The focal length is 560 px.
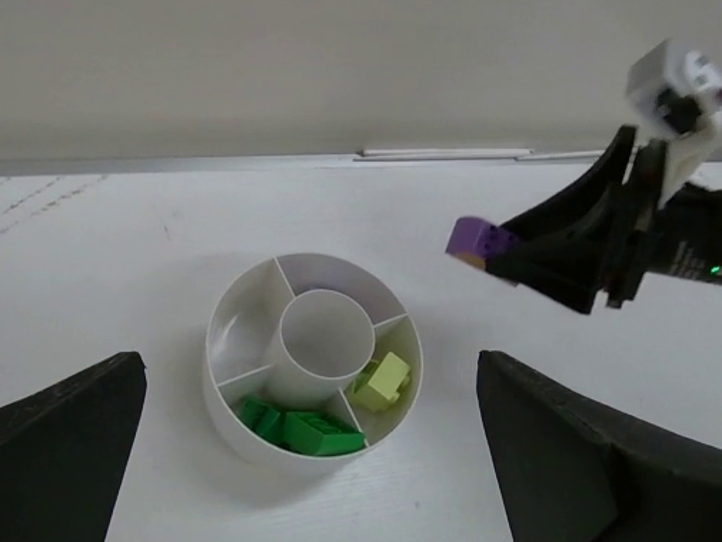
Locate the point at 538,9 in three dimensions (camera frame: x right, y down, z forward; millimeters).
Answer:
(158, -234, 521)

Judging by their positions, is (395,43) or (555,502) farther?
(395,43)

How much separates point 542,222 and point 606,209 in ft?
0.279

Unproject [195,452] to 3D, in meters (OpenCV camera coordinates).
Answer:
(-0.123, 0.135, 0.401)

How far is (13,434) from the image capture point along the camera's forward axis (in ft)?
0.282

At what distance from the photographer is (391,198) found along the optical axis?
58.5cm

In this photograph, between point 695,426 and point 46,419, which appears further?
point 695,426

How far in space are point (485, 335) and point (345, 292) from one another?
0.170 metres

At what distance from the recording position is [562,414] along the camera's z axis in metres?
0.098

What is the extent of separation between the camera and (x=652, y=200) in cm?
33.1

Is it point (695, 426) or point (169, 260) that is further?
point (695, 426)

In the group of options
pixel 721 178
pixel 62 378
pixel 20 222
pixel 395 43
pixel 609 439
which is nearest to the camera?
pixel 609 439

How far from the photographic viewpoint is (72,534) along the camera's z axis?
10.4 cm

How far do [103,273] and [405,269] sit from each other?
27.1 centimetres

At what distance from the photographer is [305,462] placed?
34.8 centimetres

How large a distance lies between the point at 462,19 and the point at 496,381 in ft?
1.475

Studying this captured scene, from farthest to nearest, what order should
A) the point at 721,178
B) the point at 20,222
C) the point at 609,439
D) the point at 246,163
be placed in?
the point at 721,178 > the point at 246,163 > the point at 20,222 > the point at 609,439

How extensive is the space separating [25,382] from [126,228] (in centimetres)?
15.3

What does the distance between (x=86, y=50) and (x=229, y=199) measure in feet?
0.546

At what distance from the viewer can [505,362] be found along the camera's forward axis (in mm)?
131

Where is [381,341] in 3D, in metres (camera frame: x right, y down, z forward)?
(0.015, 0.052, 0.416)

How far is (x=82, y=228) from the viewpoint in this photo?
18.20 inches

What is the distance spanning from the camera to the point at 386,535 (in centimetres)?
41.4
